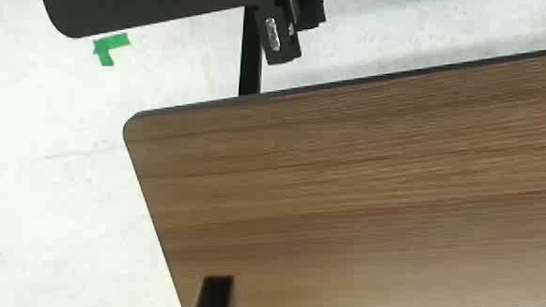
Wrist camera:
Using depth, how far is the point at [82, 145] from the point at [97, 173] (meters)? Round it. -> 0.08 m.
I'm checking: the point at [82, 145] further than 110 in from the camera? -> Nope.
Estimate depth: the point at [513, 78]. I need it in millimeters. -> 523 mm.
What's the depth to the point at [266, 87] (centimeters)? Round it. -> 145 cm.
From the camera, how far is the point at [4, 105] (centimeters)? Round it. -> 173 cm.
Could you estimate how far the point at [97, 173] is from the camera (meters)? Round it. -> 1.75 m.
